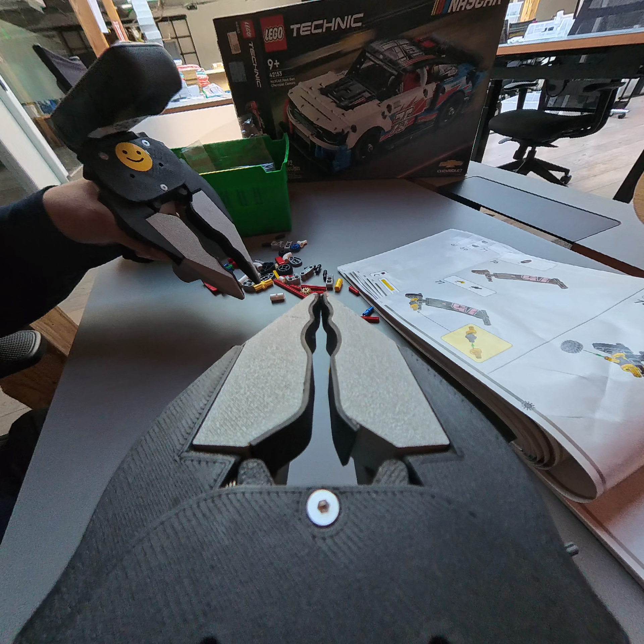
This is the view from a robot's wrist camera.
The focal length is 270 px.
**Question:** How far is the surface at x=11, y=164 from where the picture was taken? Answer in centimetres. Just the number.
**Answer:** 309.2

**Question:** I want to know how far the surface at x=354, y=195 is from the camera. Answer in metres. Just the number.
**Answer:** 0.530

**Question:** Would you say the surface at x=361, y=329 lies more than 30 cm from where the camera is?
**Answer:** No

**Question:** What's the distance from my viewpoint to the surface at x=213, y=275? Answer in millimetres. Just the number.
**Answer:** 248

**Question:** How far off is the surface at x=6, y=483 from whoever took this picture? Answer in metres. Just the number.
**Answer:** 0.282

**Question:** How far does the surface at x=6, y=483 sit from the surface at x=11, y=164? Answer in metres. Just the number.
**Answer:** 4.708

